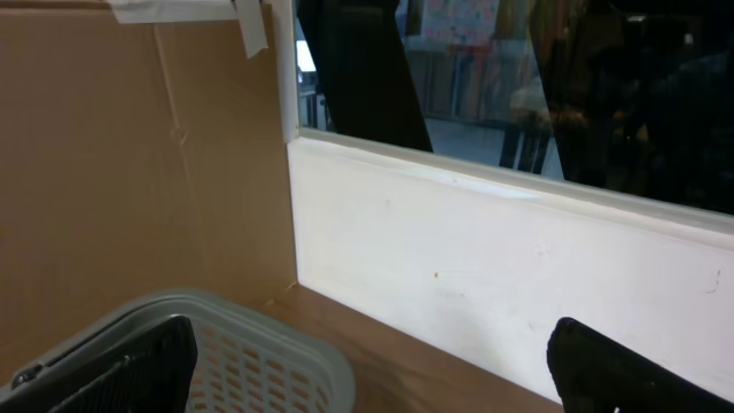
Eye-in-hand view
<question>Could you work out how far sideways the hand needs to shift to line up with the grey basket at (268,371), in inches? A rough figure will do. Number only. Use signs: + is right.</question>
<answer>-4</answer>
<question>What is the depth gap between the gripper fingertips and the grey basket, along the approach direction only, in inches? A rough figure will do. Number only.</question>
<answer>9</answer>
